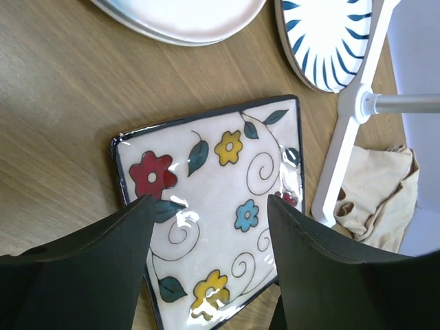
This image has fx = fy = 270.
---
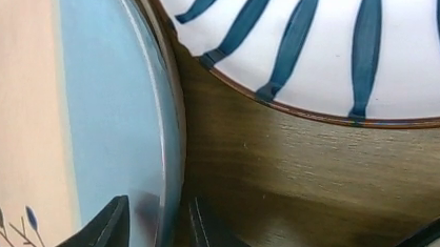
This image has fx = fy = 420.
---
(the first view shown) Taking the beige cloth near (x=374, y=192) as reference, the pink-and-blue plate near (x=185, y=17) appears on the left side in the photo.
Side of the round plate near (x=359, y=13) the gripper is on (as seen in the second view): left
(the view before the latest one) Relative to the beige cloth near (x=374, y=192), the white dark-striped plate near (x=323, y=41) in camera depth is closer.
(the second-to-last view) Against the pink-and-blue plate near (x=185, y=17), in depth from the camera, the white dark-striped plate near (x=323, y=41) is farther.
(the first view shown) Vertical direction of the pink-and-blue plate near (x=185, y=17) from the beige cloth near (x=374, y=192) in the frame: up
